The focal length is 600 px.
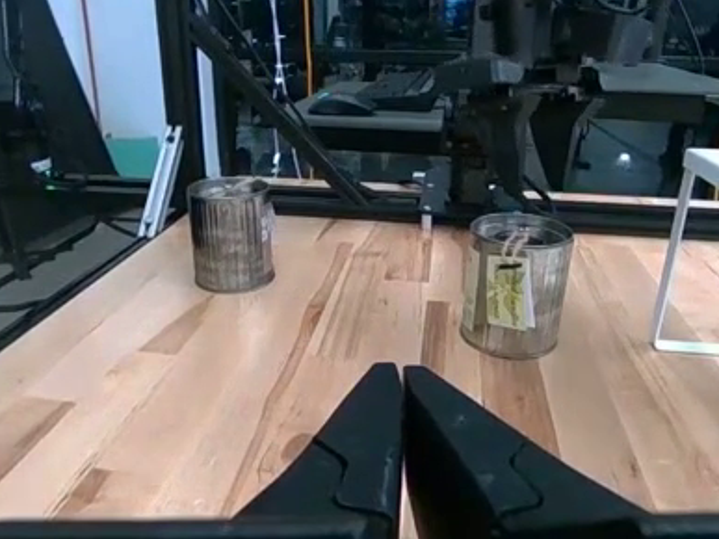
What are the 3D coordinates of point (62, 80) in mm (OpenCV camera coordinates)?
(-1134, -717, 2299)

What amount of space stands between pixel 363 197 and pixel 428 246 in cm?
14.5

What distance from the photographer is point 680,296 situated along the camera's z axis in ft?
1.873

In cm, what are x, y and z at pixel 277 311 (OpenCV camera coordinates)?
(-7.1, 3.7, 52.6)

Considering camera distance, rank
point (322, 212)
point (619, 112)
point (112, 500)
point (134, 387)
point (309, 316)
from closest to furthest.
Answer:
point (112, 500), point (134, 387), point (309, 316), point (322, 212), point (619, 112)

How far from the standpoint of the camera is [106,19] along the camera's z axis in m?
2.713

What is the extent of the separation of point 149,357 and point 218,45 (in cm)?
40.4

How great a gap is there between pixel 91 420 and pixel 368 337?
21.2 centimetres

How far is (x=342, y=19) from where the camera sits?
2.922 meters

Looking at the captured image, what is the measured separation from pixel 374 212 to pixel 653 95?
0.566 m

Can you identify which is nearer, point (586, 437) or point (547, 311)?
point (586, 437)

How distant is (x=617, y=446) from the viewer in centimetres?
36.4

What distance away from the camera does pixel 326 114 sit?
973 mm

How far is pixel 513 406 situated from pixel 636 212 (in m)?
0.482

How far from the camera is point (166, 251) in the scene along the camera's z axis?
65.5 centimetres

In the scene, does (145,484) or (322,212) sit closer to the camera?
(145,484)

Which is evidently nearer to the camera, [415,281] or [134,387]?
[134,387]

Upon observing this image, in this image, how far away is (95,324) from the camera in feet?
1.632

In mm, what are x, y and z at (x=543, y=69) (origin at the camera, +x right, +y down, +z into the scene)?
(136, -148, 453)

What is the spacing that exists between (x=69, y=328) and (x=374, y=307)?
25.5 cm

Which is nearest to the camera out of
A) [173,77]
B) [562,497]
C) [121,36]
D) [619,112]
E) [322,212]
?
[562,497]

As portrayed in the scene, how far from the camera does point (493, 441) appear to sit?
7.4 centimetres

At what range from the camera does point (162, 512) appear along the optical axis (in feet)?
1.004
